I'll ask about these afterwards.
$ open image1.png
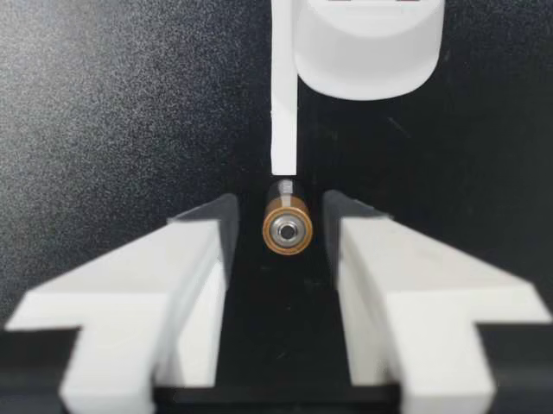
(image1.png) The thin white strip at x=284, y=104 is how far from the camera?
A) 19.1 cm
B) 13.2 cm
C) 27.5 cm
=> A
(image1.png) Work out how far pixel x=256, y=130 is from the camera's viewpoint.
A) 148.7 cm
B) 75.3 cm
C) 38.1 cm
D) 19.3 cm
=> D
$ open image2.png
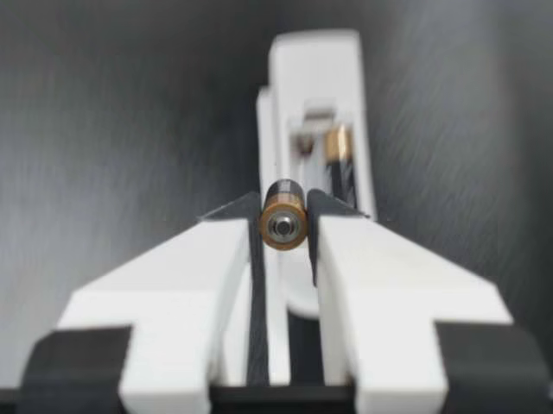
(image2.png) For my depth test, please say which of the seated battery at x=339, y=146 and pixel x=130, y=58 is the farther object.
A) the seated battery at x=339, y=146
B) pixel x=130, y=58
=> B
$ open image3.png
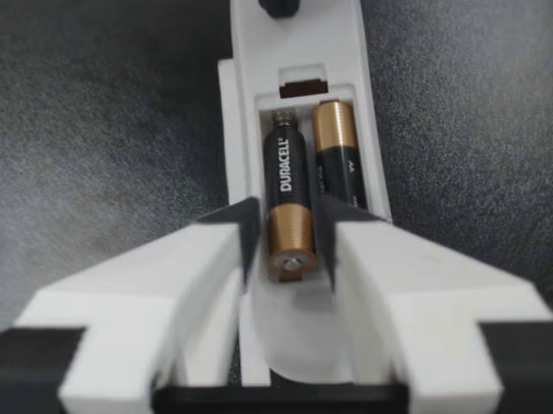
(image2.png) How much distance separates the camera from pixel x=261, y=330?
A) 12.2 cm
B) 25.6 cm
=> B
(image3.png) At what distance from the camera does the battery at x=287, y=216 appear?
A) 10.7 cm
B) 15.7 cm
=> B
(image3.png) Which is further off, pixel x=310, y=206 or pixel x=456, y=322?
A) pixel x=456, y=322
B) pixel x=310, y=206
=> B
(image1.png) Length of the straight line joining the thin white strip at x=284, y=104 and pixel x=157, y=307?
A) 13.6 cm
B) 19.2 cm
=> A
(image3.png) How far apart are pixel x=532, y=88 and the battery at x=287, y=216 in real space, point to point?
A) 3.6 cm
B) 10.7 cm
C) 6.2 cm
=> B
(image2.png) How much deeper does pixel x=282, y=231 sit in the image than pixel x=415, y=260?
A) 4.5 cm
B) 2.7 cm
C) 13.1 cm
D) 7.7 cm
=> A
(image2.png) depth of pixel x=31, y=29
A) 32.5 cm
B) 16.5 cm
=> A
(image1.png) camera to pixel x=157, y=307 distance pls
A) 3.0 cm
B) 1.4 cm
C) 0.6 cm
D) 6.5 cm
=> D
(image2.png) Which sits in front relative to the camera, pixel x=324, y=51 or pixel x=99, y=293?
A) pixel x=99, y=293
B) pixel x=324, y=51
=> A
